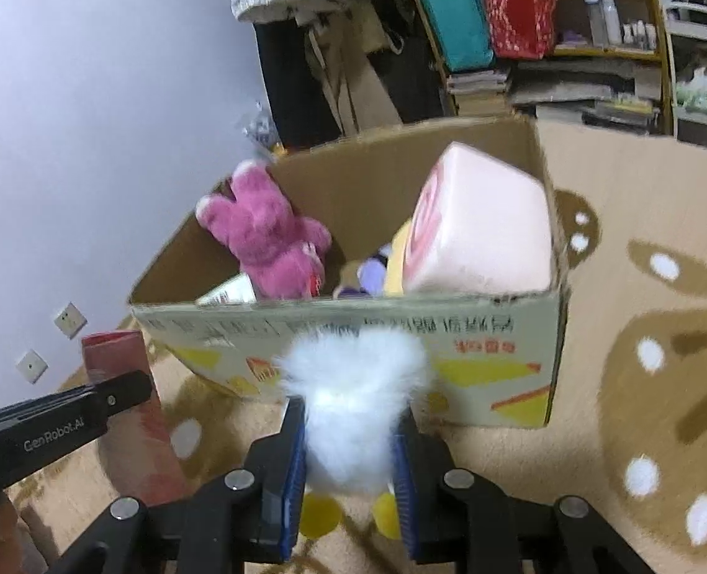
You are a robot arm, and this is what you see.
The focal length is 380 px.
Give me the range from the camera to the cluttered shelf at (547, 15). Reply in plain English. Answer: The camera is 27.1 inches from the cluttered shelf at (547, 15).
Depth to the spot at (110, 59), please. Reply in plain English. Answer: Depth: 33.1 inches.
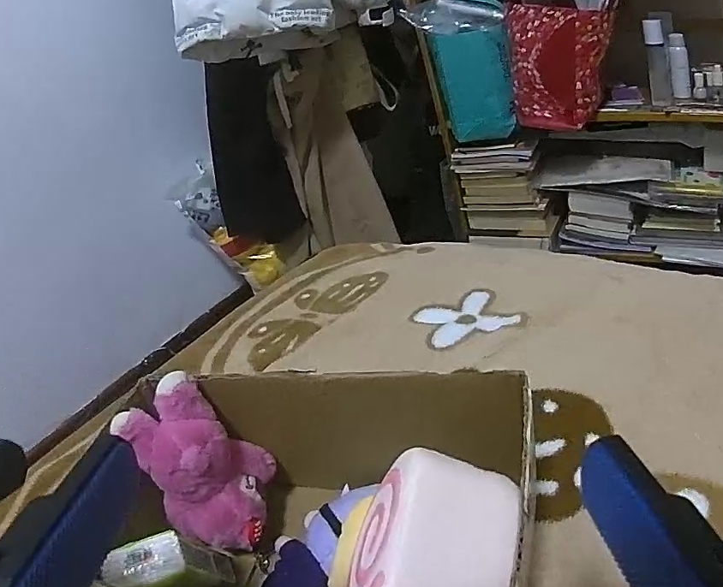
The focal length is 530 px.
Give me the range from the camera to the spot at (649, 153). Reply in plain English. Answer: The camera is 39.7 inches from the spot at (649, 153).
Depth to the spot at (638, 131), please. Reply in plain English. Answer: Depth: 38.2 inches.
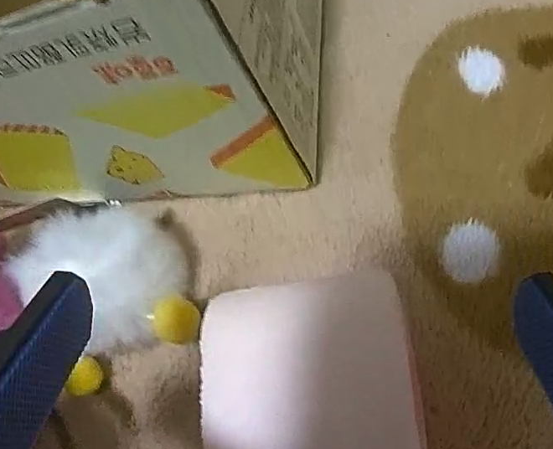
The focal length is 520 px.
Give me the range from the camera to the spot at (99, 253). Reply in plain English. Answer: The camera is 6.6 inches from the spot at (99, 253).
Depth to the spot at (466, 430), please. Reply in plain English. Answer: Depth: 5.6 inches.
